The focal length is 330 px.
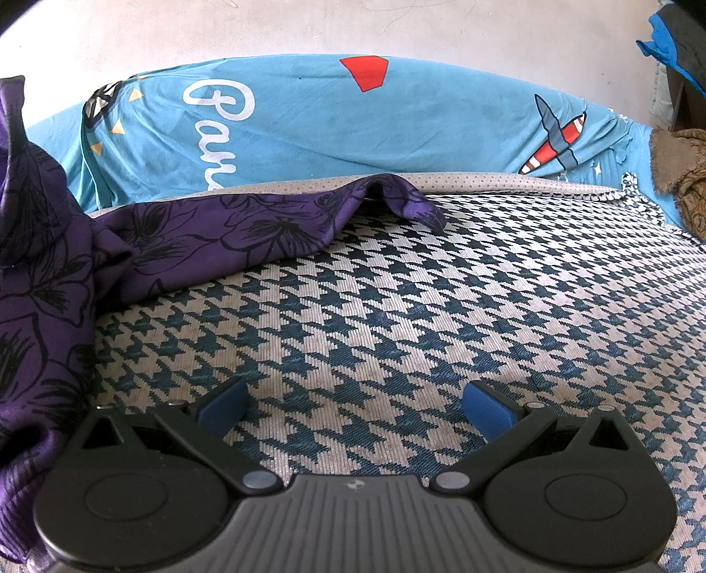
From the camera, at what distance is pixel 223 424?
0.106 metres

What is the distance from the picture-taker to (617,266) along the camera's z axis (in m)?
0.240

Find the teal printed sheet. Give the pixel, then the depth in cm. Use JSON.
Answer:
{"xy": [353, 132], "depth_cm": 33.7}

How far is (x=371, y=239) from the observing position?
253 mm

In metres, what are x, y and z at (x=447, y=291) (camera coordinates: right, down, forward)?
(0.060, -0.009, 0.208)

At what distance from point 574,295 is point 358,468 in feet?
0.642

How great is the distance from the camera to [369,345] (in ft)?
0.570

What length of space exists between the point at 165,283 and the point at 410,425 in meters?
0.175

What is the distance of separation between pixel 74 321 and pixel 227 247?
120 millimetres

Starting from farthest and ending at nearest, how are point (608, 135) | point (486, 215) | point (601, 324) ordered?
point (608, 135), point (486, 215), point (601, 324)

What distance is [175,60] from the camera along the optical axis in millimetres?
312

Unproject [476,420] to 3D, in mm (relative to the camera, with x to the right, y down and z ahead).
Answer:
(46, 44, 115)

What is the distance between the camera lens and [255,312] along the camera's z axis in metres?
0.189

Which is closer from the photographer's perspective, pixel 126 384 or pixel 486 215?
pixel 126 384

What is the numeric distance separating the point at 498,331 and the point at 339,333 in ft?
0.304

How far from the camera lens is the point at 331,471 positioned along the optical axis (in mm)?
120

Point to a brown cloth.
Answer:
(681, 176)

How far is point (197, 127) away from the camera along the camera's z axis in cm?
29.4

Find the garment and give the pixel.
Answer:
(44, 282)

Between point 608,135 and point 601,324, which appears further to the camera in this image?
point 608,135
